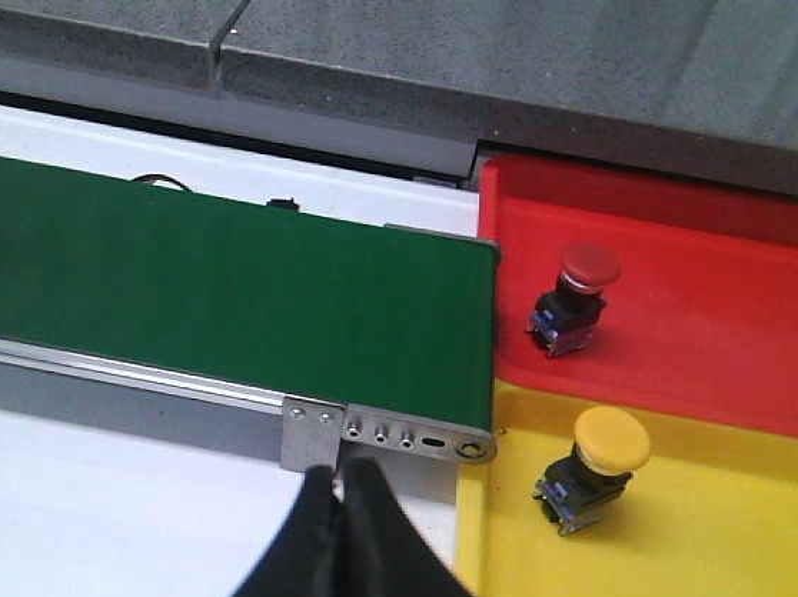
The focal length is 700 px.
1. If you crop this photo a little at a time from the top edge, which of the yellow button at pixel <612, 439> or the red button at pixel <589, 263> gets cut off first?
the red button
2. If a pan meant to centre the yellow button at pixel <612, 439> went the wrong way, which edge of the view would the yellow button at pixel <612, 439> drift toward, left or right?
right
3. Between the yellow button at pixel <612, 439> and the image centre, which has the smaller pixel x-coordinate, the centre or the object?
the centre
